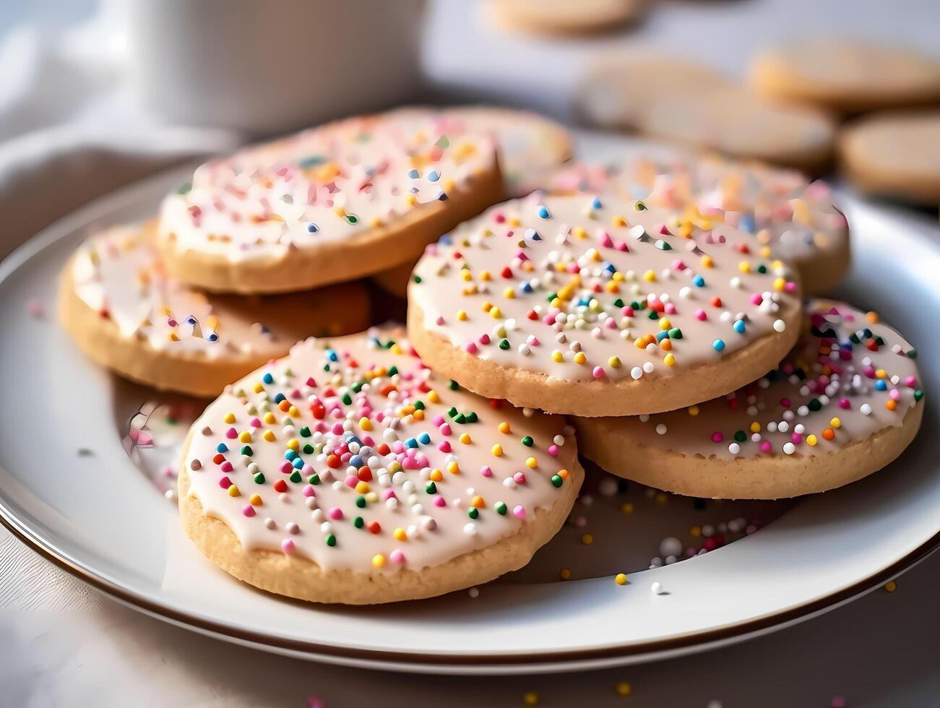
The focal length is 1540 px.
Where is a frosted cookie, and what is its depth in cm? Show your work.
Location: (371, 476)
Edge pixels: (181, 470), (579, 484)
Apparent size = sqrt((579 - 181)^2 + (484 - 470)^2) = 398 px
True size: about 6.8 cm
Distance from the camera = focal length * true size / apparent size = 1540 * 6.8 / 398 = 26.3 cm
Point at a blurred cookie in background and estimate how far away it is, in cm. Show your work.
Location: (702, 111)
Edge pixels: (581, 81), (832, 145)
Apparent size = sqrt((832 - 581)^2 + (145 - 81)^2) = 259 px
True size: about 7.3 cm
Distance from the camera = focal length * true size / apparent size = 1540 * 7.3 / 259 = 43.4 cm
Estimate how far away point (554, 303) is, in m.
0.278
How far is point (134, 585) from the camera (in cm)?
24.7
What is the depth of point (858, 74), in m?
0.457
